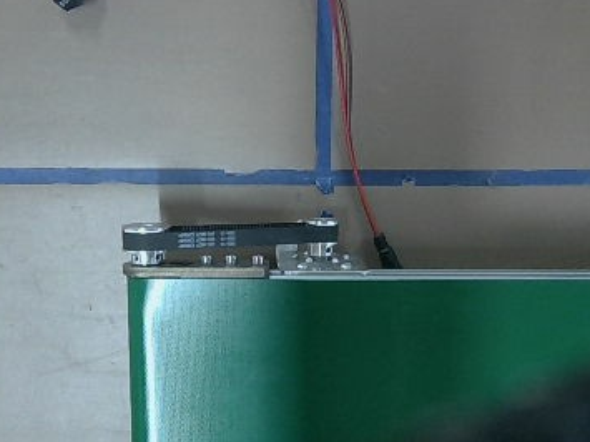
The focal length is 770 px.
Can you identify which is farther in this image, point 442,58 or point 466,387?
point 442,58

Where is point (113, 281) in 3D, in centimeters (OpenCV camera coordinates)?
(-11.9, 4.0, 49.7)

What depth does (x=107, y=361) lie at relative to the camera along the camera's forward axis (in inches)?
19.88

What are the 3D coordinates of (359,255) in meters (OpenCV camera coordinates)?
(0.042, 0.022, 0.498)

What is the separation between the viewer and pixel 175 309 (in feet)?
1.401

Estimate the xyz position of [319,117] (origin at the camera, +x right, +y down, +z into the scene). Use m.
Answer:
(0.015, -0.065, 0.486)

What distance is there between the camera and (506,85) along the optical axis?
488 millimetres

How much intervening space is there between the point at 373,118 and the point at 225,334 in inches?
6.54

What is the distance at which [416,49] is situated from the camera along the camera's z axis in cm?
48.3

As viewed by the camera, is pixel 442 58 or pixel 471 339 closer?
pixel 471 339

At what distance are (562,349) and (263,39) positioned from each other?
25.4cm

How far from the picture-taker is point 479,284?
43.2 cm

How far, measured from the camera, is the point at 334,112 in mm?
486

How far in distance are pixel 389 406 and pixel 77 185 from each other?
9.35 inches

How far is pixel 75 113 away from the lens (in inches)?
18.95

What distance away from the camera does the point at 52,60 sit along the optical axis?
476 millimetres

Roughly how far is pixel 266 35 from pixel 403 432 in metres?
0.252

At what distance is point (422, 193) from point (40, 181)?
245 millimetres

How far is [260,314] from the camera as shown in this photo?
16.91 inches

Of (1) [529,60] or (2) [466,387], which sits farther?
(1) [529,60]

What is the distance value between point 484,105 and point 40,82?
0.912ft
